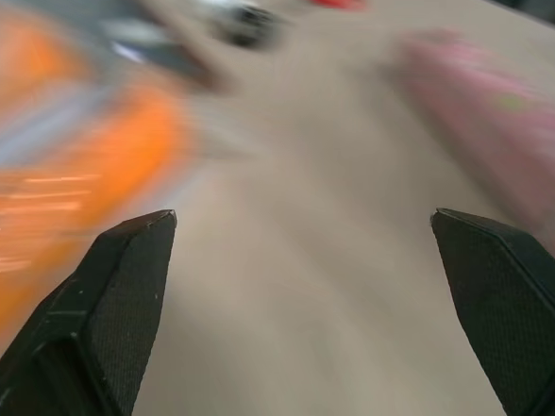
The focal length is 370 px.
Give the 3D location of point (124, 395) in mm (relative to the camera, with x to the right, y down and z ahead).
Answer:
(-28, 34, 66)

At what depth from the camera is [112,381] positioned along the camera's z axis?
62 millimetres

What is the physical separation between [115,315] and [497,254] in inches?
2.82

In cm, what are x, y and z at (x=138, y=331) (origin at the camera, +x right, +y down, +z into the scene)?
(-2.7, 2.4, 7.2)

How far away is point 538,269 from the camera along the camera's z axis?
65 mm

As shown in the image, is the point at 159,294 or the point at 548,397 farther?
the point at 159,294

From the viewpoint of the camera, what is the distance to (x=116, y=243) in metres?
0.071

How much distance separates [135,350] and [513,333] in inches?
2.78

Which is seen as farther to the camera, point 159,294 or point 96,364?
point 159,294

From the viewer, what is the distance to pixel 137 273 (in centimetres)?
7.3

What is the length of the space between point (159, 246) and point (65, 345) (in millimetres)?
35

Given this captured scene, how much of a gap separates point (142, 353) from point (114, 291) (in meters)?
0.018

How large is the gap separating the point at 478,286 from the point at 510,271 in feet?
0.038

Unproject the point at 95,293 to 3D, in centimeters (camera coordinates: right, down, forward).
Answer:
(-3.0, 1.4, 6.0)

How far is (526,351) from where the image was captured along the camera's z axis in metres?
0.065

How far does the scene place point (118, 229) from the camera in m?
0.077

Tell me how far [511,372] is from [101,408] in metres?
0.074

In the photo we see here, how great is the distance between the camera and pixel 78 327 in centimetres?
5.5

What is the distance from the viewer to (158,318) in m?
0.086

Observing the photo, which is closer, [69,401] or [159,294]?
[69,401]

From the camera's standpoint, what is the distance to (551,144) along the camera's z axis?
9.56 inches
